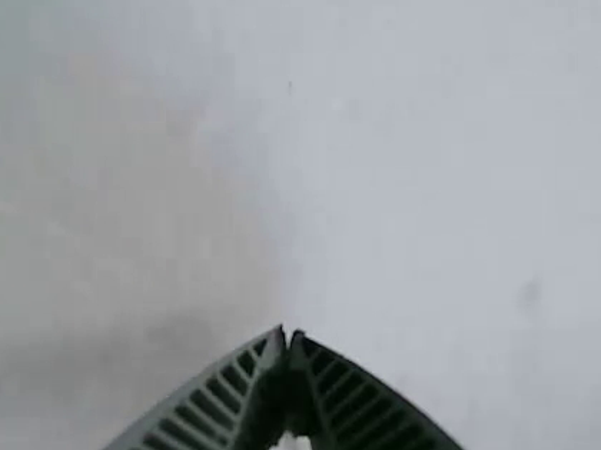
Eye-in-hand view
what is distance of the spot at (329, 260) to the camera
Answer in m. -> 0.136
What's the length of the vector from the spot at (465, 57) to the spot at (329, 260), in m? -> 0.057
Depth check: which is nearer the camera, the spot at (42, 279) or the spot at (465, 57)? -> spot at (42, 279)
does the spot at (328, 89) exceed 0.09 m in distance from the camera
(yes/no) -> Yes.
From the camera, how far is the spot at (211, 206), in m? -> 0.132
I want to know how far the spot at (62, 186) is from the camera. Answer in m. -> 0.126
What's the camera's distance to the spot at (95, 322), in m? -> 0.125
